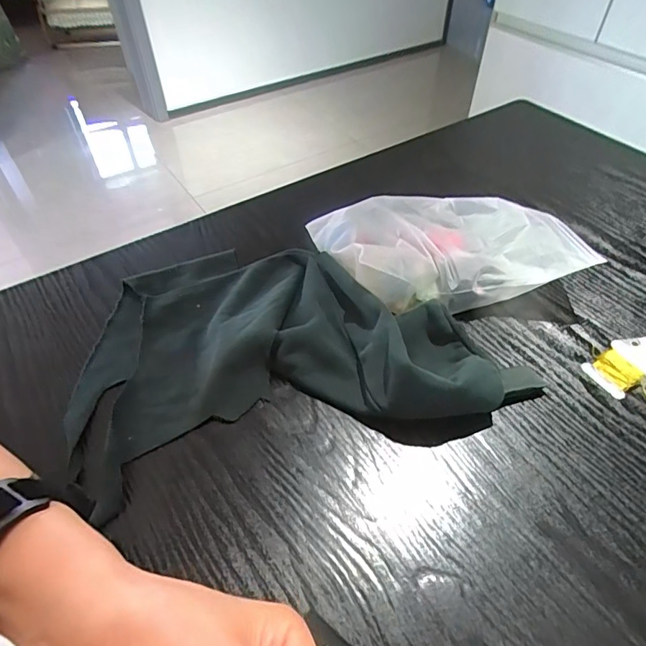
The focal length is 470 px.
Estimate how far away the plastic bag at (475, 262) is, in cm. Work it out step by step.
Edges: (319, 250), (602, 256)
Actual size ≈ 26.9 cm
Size in the image = √((602 − 319)² + (256 − 250)²) = 283 px
Depth = focal length × actual size ÷ size in the image = 470 × 26.9 ÷ 283 = 44.7 cm
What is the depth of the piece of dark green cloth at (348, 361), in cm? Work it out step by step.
Edges: (73, 481), (532, 369)
Actual size ≈ 38.8 cm
Size in the image = √((532 − 73)² + (481 − 369)²) = 472 px
Depth = focal length × actual size ÷ size in the image = 470 × 38.8 ÷ 472 = 38.6 cm
